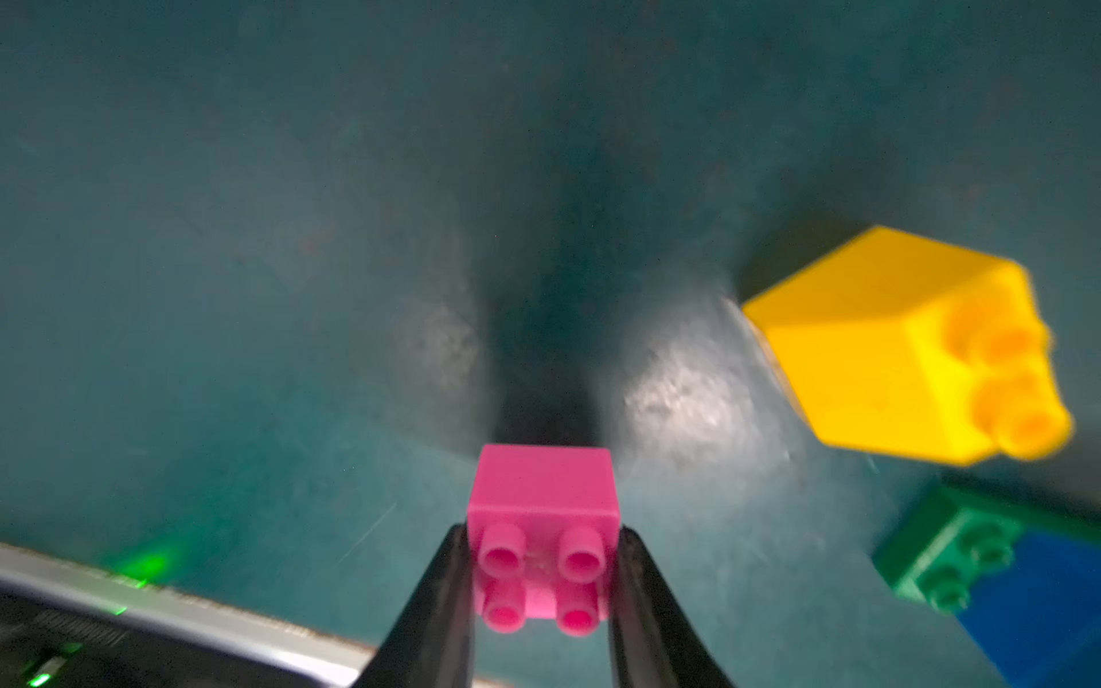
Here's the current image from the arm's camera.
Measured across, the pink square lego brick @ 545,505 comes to 31 mm.
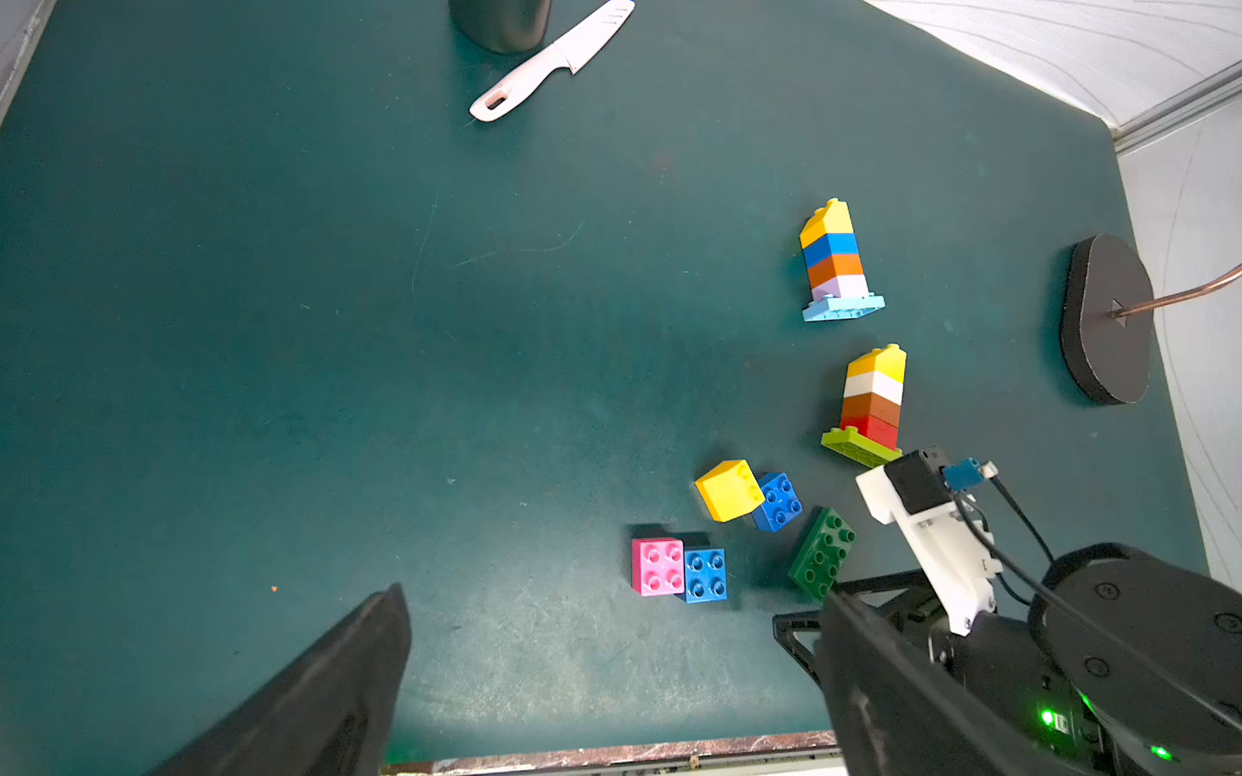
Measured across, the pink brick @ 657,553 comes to 36 mm.
